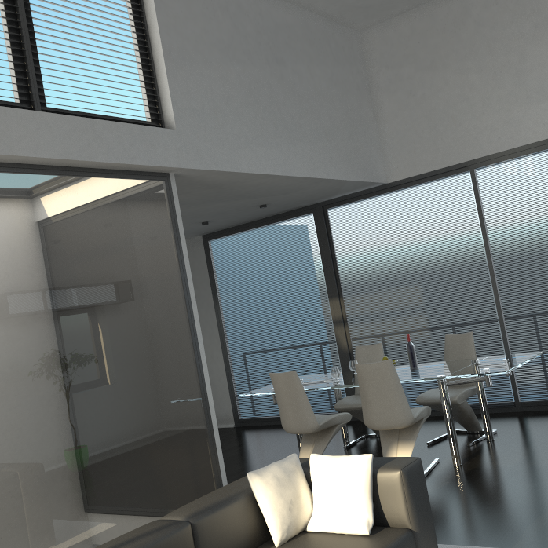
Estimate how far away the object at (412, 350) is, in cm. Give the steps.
Edges: (408, 333), (414, 370)
Physical size ≈ 34.4 cm
Size in pixels = √((414 − 408)² + (370 − 333)²) = 37 px
Focal length ≈ 700 px
Depth = focal length × physical size ÷ size in pixels = 700 × 34.4 ÷ 37 = 650.8 cm
